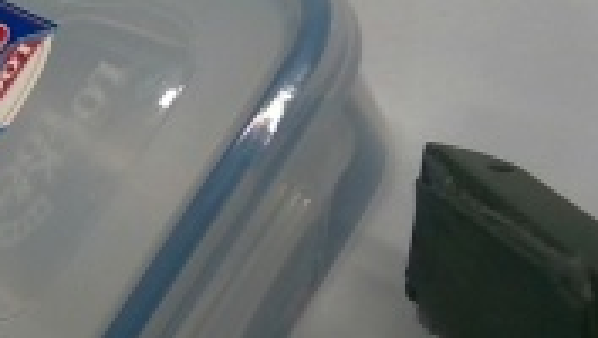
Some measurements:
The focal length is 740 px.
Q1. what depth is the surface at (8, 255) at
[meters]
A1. 0.105

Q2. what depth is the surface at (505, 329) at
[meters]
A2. 0.087

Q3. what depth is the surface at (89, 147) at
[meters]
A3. 0.113

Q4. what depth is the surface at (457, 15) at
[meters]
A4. 0.159

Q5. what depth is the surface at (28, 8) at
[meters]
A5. 0.131

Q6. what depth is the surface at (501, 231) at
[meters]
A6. 0.087

